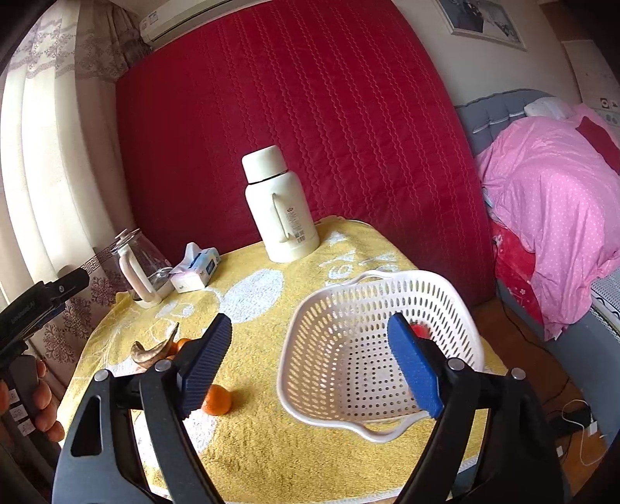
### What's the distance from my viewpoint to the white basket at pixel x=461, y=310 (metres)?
Looks like 0.172 m.

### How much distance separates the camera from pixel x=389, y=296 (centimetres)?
Its depth is about 25.5 cm.

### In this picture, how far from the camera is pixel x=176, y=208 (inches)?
Somewhere near 40.5 in.

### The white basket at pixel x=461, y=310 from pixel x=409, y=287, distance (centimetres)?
About 7.7 cm apart.

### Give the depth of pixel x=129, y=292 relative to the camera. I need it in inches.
Estimated at 22.4 in.

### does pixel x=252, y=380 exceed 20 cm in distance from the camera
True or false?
true

